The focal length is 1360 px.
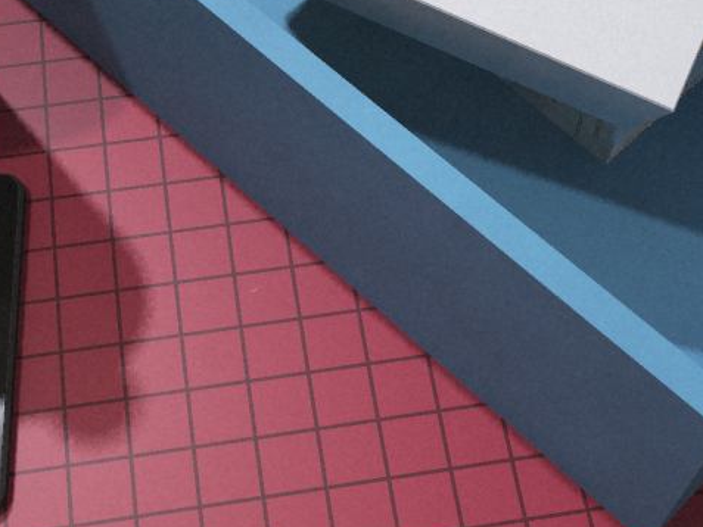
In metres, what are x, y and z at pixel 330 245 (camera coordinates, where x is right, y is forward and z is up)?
(-0.008, 0.560, 0.008)

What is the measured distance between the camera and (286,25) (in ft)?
2.083

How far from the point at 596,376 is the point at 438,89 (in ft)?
0.670

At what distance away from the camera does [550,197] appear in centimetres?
59.2

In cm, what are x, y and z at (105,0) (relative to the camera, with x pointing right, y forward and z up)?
(-10.2, 56.5, 10.9)

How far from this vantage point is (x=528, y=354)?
1.594 feet

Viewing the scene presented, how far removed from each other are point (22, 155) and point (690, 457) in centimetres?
32.2

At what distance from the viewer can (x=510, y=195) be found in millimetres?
592

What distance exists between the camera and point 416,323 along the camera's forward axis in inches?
21.54

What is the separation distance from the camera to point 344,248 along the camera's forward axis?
0.551 meters

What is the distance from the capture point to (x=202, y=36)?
0.513 meters

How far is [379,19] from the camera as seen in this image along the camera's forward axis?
0.541 m

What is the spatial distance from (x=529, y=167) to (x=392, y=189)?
0.453ft

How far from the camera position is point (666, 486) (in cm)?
47.4

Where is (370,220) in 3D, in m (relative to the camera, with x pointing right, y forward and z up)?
(0.007, 0.511, 0.016)
